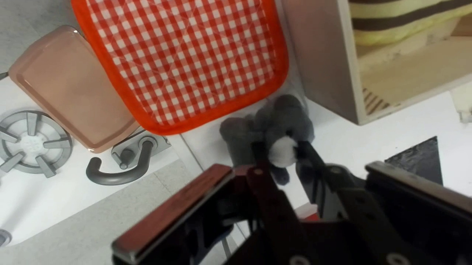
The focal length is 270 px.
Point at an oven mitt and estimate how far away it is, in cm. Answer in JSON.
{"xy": [184, 59], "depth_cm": 16.3}
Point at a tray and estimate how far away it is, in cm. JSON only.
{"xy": [74, 88], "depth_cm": 50.7}
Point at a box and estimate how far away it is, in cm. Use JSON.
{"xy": [326, 55], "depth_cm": 14.0}
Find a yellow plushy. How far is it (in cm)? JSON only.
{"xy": [391, 20], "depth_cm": 13.1}
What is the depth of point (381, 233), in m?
0.079
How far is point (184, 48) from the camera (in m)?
0.162
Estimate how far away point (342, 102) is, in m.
0.143
